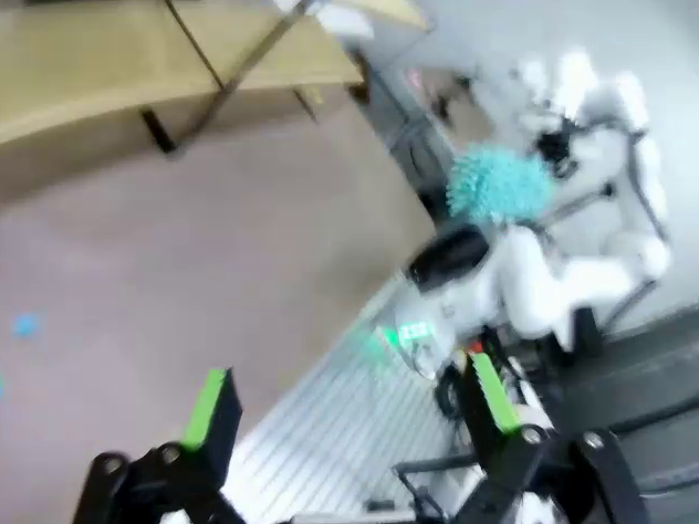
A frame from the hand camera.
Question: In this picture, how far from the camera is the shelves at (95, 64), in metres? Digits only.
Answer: 0.338

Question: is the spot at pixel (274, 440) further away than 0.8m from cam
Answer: no

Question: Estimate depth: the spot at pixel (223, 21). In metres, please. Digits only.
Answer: 0.532

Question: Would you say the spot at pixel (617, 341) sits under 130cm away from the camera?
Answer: no

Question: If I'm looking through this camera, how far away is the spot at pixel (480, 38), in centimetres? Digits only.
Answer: 262.2

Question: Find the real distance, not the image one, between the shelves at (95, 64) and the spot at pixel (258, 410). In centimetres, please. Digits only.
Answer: 47.3

